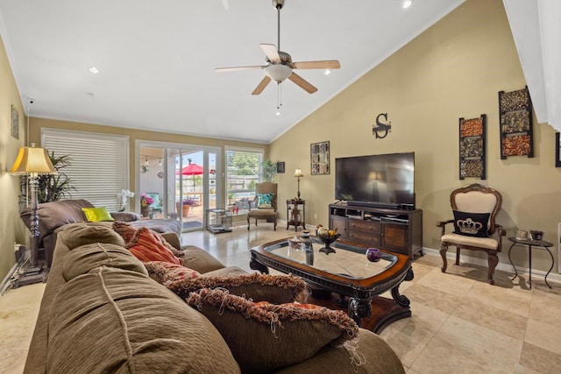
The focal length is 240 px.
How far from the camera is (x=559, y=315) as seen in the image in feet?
7.23

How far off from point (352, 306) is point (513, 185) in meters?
3.10

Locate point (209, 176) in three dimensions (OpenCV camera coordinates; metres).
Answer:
(-1.82, -0.27, 6.26)

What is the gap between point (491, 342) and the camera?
1.87 metres

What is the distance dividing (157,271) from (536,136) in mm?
4402

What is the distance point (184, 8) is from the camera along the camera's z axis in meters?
2.78

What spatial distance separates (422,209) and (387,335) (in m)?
2.70

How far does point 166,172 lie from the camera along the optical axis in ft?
18.4

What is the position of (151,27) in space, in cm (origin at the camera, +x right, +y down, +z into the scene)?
(-157, -194, 294)

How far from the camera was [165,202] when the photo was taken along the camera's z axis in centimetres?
558

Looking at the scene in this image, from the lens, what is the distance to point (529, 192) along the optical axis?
313 cm

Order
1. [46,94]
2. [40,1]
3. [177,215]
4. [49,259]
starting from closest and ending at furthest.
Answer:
[40,1]
[49,259]
[46,94]
[177,215]

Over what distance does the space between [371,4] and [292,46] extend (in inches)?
45.6

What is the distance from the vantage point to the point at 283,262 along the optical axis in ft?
7.35

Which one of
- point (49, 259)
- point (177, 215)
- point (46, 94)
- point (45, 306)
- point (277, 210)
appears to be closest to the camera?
point (45, 306)

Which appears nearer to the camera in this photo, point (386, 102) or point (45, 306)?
point (45, 306)

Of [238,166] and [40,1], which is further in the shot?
[238,166]

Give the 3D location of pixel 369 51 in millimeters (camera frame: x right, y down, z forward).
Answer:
(1533, -2341, 4176)

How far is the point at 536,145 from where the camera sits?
3.08 metres

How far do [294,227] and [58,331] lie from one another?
5.83 metres

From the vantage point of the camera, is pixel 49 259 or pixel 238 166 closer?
pixel 49 259

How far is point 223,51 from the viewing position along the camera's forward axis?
3529mm

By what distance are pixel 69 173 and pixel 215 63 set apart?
11.2ft
